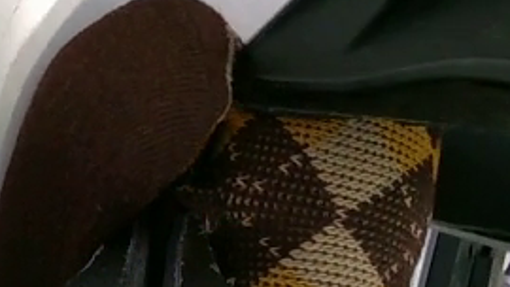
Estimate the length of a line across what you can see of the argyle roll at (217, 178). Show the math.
Physical size: about 8.4 cm
Opposite edges: (15, 146), (431, 213)
Size in the image = sqrt((431 - 15)^2 + (213 - 146)^2) = 421 px
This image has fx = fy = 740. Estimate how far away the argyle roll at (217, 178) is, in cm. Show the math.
Depth = focal length * physical size / size in the image = 740 * 8.4 / 421 = 14.8 cm
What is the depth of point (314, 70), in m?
0.134
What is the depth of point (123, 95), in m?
0.132
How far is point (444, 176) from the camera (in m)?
0.169
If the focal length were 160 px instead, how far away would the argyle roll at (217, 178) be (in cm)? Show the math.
Depth = focal length * physical size / size in the image = 160 * 8.4 / 421 = 3.2 cm
